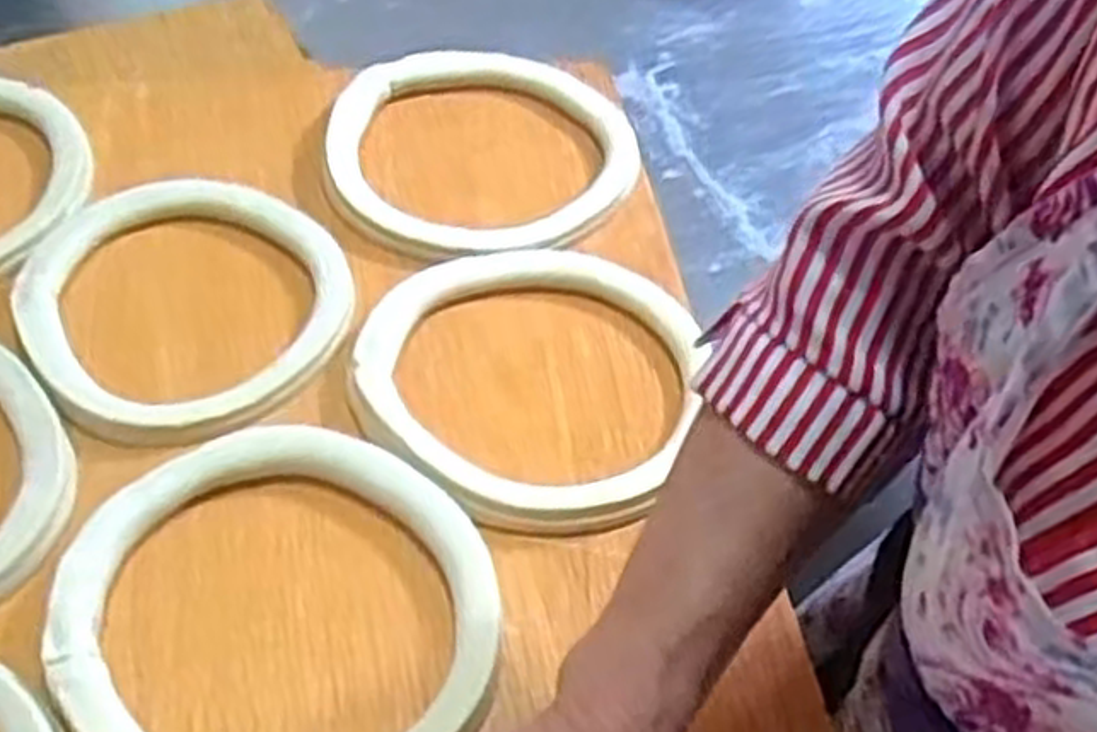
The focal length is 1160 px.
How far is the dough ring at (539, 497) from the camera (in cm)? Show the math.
Edge pixels: (349, 391), (696, 391)
Real size ≈ 17.8 cm
Size in pixels = 696 − 349 = 347 px
Distance from the camera = focal length × real size ÷ size in pixels = 1160 × 17.8 ÷ 347 = 59.5 cm
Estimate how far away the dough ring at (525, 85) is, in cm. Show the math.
Edge pixels: (322, 153), (640, 153)
Real size ≈ 19.1 cm
Size in pixels = 640 − 322 = 318 px
Distance from the camera = focal length × real size ÷ size in pixels = 1160 × 19.1 ÷ 318 = 69.7 cm
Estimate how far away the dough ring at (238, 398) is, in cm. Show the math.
Edge pixels: (9, 311), (356, 311)
Real size ≈ 18.3 cm
Size in pixels = 356 − 9 = 347 px
Distance from the camera = focal length × real size ÷ size in pixels = 1160 × 18.3 ÷ 347 = 61.2 cm
